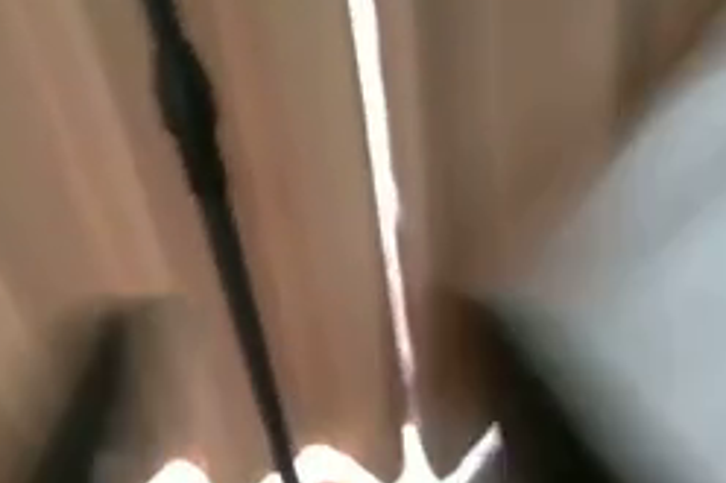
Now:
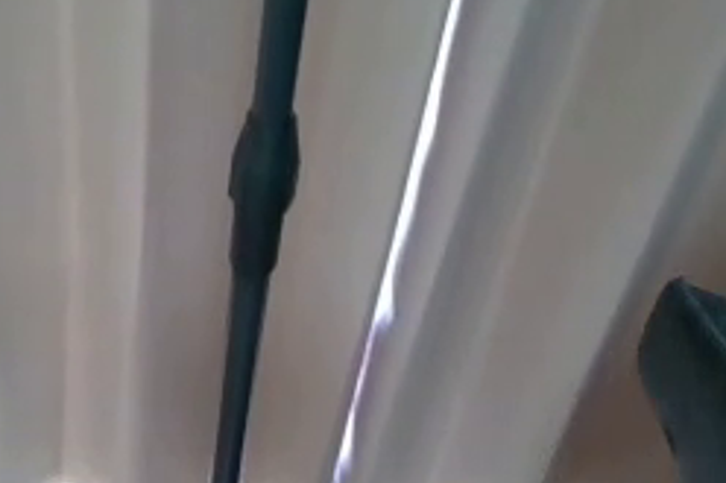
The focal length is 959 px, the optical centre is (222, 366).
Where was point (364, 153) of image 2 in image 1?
[314, 64]
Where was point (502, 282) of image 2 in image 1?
[491, 145]
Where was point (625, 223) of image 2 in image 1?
[586, 50]
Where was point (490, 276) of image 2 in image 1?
[478, 143]
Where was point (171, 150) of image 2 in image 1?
[140, 118]
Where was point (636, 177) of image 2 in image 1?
[580, 1]
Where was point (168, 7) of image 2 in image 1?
out of view
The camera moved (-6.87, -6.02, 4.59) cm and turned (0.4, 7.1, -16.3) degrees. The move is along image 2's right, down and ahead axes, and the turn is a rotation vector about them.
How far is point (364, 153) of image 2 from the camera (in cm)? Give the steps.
Match in image 1: (314, 64)
Lens distortion: small
Without the rotation = (314, 64) rotated by (-0.4, -7.1, 16.3) degrees = (276, 95)
Shift in x = 276 - 364 = -88 px
Pixels from centre = 276 - 222 = 54 px
Depth = (focal length * move right - pixels from centre * move ahead) / shift = (959 * (-6.87) - 54 * 4.59) / (-88) = (-6588.33 - 247.86) / (-88) = -6836.19 / (-88) = 77.7 cm
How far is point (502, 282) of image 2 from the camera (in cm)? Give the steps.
Match in image 1: (491, 145)
Lens distortion: small
Without the rotation = (491, 145) rotated by (-0.4, -7.1, 16.3) degrees = (416, 224)
Shift in x = 416 - 502 = -86 px
Pixels from centre = 416 - 222 = 194 px
Depth = (focal length * move right - pixels from centre * move ahead) / shift = (959 * (-6.87) - 194 * 4.59) / (-86) = (-6588.33 - 890.46) / (-86) = -7478.79 / (-86) = 87.0 cm
